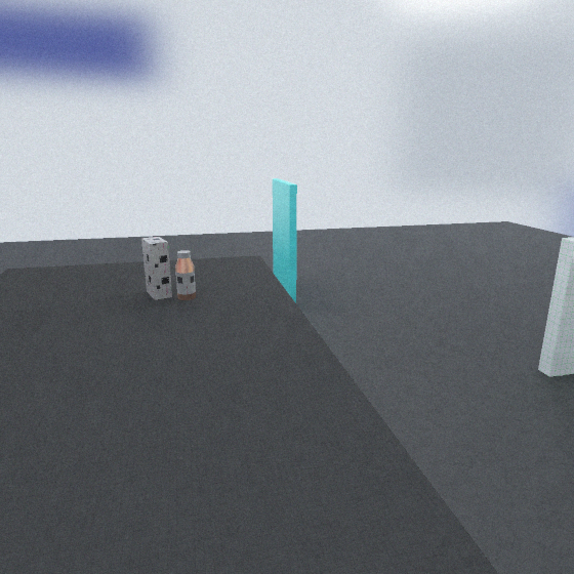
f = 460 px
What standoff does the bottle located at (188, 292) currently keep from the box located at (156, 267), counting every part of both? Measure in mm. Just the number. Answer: 14
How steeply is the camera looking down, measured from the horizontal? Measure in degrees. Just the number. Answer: 17
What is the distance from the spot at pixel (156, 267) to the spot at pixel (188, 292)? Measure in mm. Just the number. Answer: 96
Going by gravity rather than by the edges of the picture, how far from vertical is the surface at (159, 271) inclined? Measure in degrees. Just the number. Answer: 0
